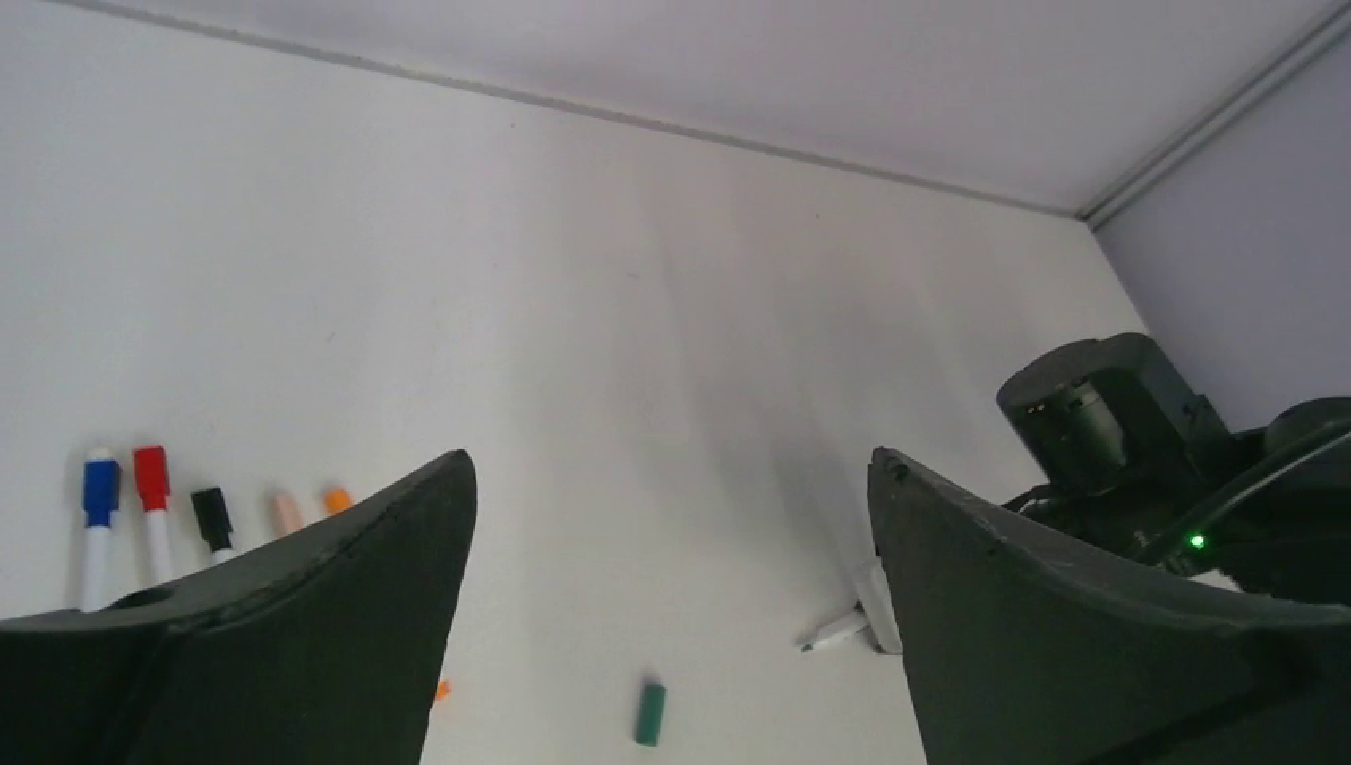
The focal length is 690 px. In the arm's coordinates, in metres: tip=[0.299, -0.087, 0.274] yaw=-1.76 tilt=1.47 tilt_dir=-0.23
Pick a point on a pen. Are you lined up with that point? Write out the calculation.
Pen: pixel (101, 466)
Spot straight below the gripper: (490, 679)
Offset right in the picture ~ -0.199 m
Offset up in the picture ~ 0.081 m
Picture right, in the arm's axes = (cos(yaw), sin(yaw)) = (cos(-1.76), sin(-1.76)) = (-0.188, -0.982)
Picture up, in the arm's axes = (-sin(yaw), cos(yaw)) = (0.982, -0.188)
Move = offset right * picture right + offset up * picture up = -0.199 * (-0.188, -0.982) + 0.081 * (0.982, -0.188) = (0.117, 0.180) m
Target = tip + move = (0.299, -0.087) + (0.117, 0.180) = (0.416, 0.093) m
Distance to move = sqrt(0.117**2 + 0.180**2) = 0.215 m
Lined up (within 0.02 m)? 0.215 >= 0.02, so no
